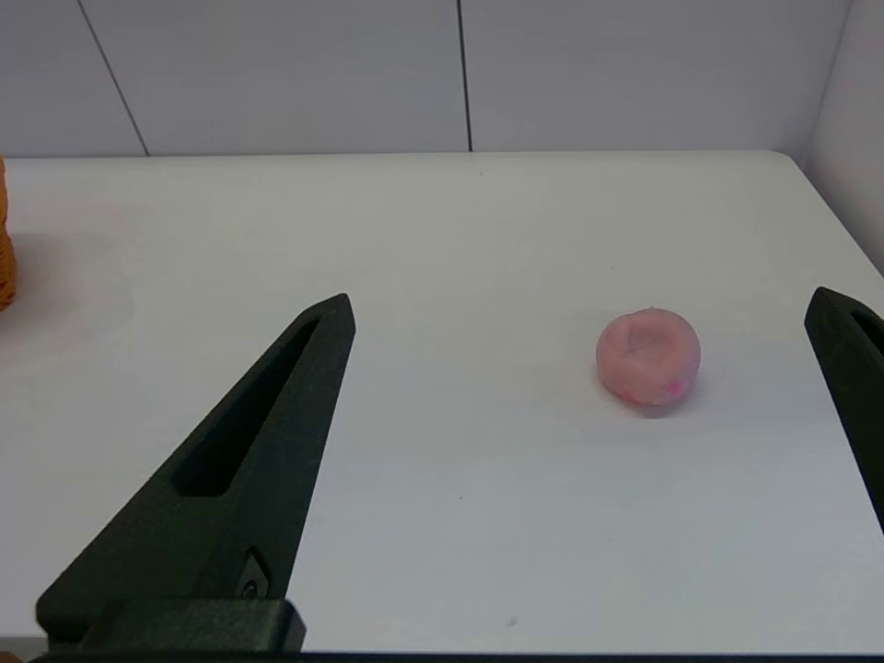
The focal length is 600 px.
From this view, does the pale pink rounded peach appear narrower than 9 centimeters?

yes

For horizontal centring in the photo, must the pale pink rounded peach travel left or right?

left

